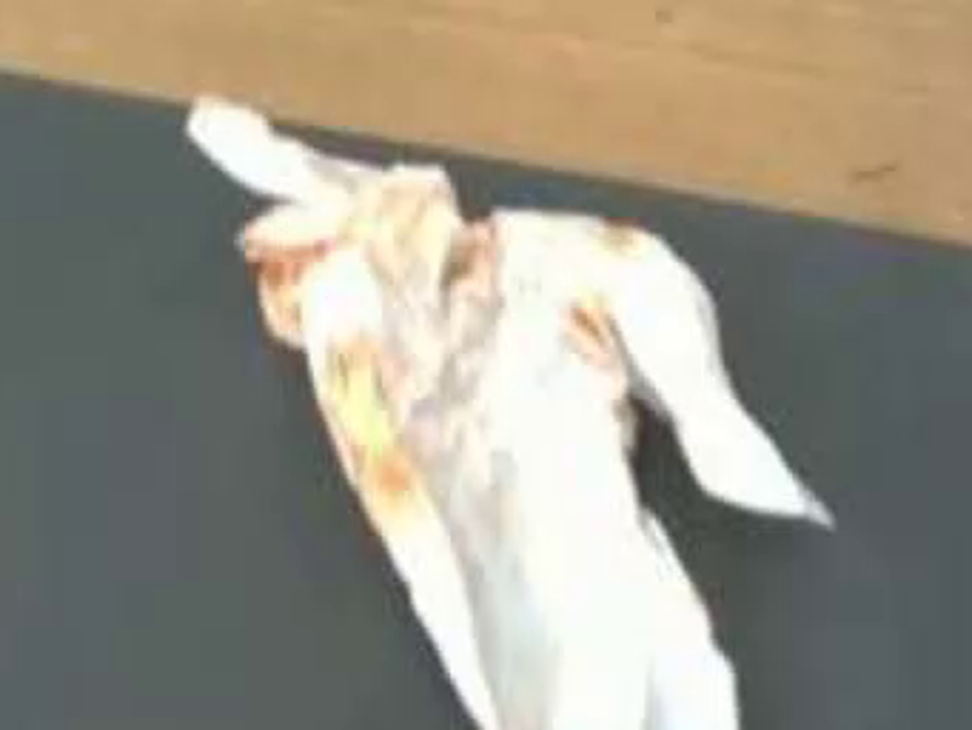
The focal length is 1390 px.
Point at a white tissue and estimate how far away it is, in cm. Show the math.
Pixel: (483, 355)
Endpoints: (362, 502), (712, 323)
Apparent size = √((712 − 362)² + (502 − 323)²) = 393 px
True size ≈ 6.2 cm
Depth = focal length × true size ÷ apparent size = 1390 × 6.2 ÷ 393 = 21.9 cm
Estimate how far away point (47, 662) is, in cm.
20.1
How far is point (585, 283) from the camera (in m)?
0.228
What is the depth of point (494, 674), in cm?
20.1
